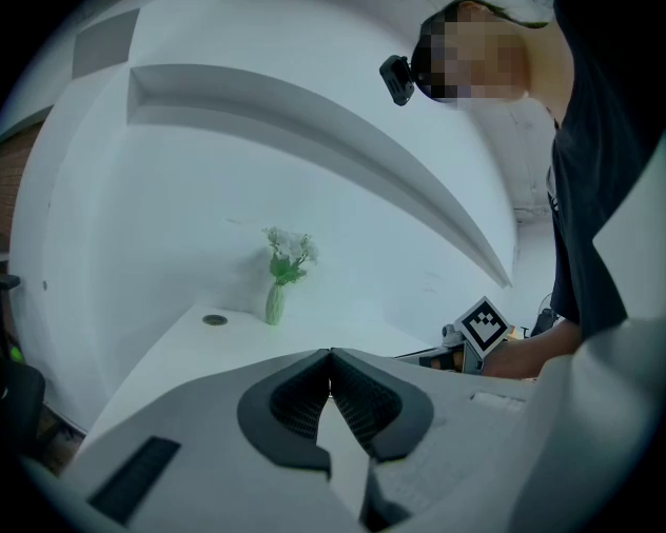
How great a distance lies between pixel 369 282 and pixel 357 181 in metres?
0.452

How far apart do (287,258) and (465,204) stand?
3.640 ft

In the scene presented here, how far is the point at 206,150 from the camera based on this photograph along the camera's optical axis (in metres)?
0.372

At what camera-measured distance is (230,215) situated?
17.46 inches

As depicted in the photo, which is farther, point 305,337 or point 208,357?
point 305,337

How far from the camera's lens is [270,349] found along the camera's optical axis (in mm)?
343

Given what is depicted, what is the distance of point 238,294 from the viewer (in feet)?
1.583

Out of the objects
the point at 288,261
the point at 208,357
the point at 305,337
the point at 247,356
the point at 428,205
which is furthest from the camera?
the point at 428,205

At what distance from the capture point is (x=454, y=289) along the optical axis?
1155 millimetres

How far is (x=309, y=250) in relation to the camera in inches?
16.03

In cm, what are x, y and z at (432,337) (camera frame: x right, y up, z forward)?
(78.9, -56.5, 108.0)

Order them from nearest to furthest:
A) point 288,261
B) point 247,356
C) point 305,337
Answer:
point 247,356, point 288,261, point 305,337

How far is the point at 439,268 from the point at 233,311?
1.211m

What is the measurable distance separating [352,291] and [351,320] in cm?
13.8

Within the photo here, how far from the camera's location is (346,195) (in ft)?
2.005

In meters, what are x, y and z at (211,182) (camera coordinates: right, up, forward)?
(-0.390, 0.270, 0.401)

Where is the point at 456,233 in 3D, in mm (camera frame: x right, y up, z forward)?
(1000, 268, 1083)

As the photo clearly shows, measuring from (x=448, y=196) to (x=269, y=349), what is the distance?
43.05 inches

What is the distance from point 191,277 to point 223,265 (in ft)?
0.388

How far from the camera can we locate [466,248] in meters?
1.198

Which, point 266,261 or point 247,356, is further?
point 266,261

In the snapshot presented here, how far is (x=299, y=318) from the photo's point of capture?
563 mm

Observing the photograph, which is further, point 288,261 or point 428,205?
point 428,205
